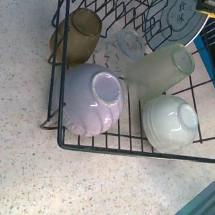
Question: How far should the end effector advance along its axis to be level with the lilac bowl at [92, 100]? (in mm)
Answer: 236 millimetres

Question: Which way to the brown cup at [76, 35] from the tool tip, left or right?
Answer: left

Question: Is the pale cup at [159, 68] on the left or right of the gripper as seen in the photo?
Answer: right

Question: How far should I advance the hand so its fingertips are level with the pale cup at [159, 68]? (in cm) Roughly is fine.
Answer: 33 centimetres

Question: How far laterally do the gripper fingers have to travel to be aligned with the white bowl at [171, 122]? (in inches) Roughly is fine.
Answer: right: 3 inches

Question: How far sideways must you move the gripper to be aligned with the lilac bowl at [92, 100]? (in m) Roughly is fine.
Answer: left: 0.04 metres

